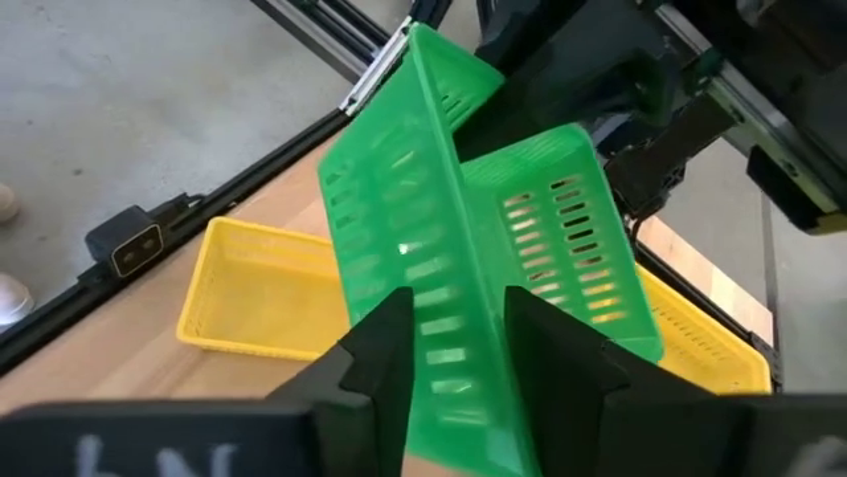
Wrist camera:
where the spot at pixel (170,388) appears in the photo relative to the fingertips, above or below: below
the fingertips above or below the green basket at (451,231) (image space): below
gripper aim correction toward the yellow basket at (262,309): 16.6 centimetres to the left / 15.4 centimetres down
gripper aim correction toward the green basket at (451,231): 0.4 centimetres to the left / 1.9 centimetres up
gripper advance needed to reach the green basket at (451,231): 0.6 centimetres
